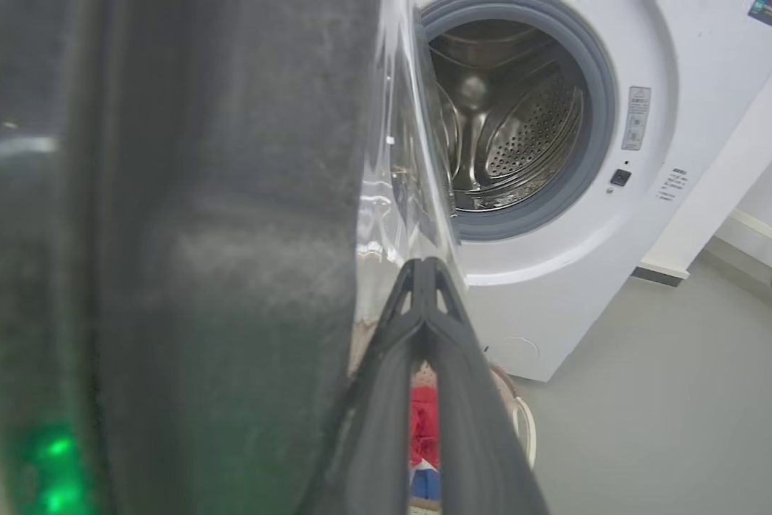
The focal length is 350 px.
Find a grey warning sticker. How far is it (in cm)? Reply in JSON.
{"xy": [640, 94], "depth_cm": 44.2}
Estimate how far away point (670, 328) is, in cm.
108.1
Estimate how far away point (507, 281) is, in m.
0.602
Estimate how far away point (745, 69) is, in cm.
39.8
